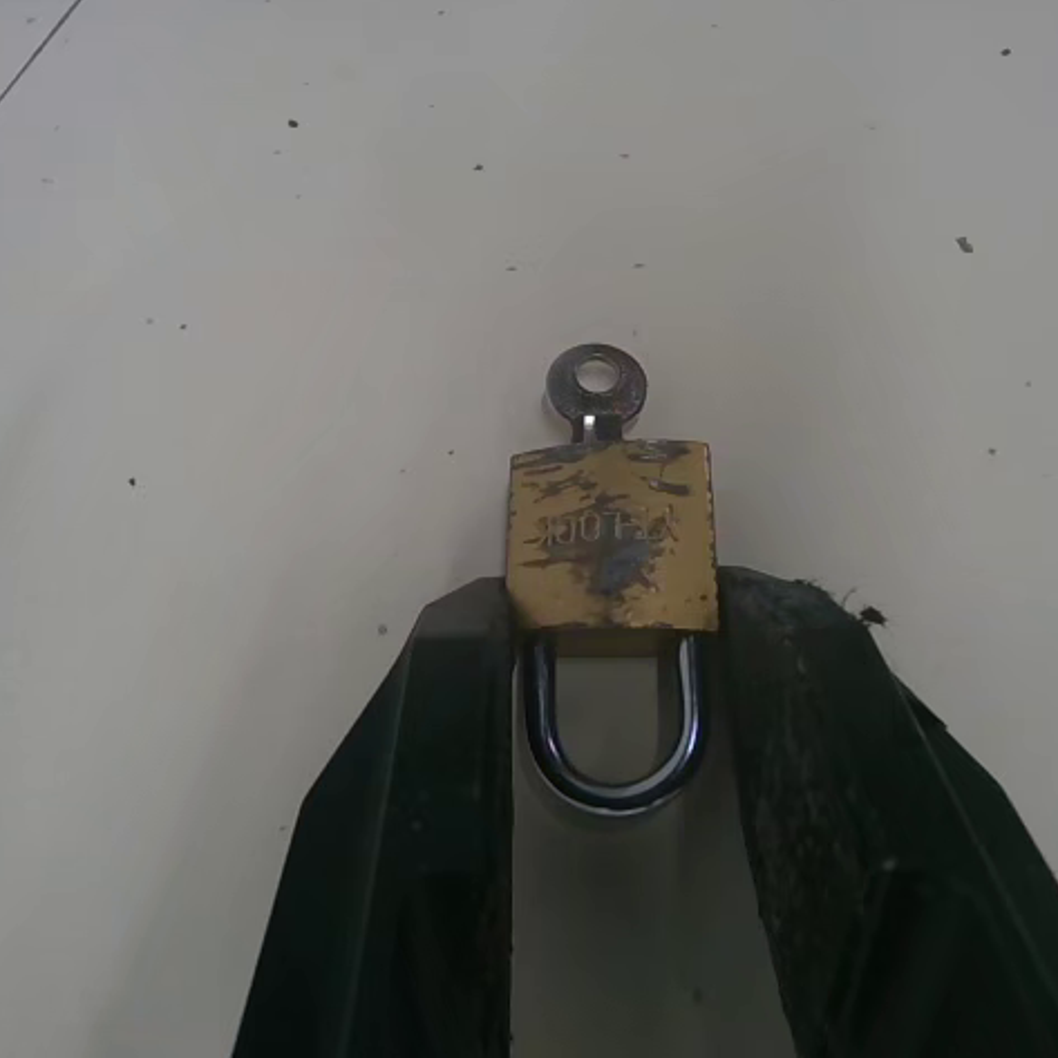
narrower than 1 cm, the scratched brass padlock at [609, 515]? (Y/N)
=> N
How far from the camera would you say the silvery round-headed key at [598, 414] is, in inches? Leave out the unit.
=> 4.1
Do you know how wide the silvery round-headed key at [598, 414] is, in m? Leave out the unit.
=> 0.012
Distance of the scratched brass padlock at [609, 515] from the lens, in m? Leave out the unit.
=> 0.096
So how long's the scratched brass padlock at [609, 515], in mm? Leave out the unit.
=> 55
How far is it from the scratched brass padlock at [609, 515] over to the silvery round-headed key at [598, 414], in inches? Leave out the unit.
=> 0.6
